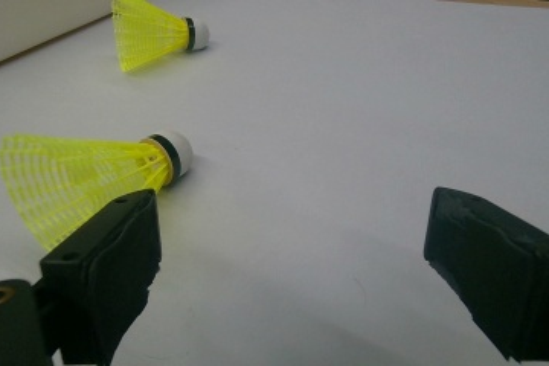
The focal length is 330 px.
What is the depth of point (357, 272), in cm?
13.8
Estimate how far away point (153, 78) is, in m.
0.274
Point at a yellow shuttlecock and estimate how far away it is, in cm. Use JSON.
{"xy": [154, 34], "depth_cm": 28.0}
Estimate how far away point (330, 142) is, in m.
0.201
